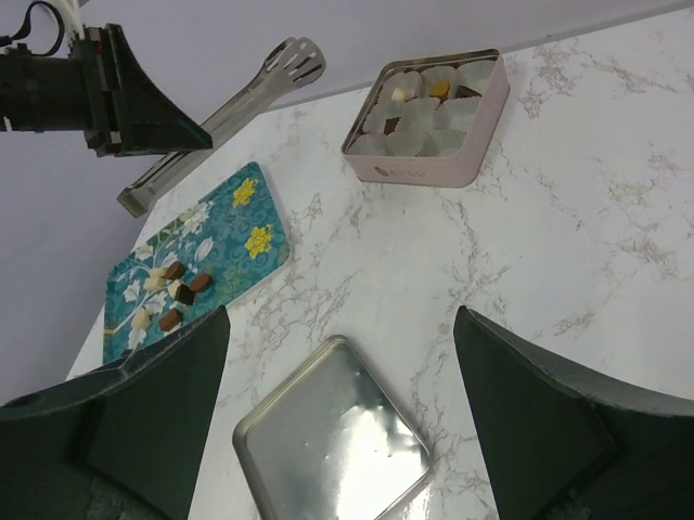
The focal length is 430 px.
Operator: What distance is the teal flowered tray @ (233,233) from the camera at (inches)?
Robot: about 27.6 in
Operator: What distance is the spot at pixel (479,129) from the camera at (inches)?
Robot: about 19.9 in
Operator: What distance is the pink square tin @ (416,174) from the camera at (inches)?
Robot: about 21.4 in
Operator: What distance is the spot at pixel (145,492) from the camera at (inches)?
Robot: about 3.5 in
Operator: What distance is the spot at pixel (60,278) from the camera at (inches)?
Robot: about 31.5 in
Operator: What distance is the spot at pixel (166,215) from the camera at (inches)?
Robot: about 33.3 in
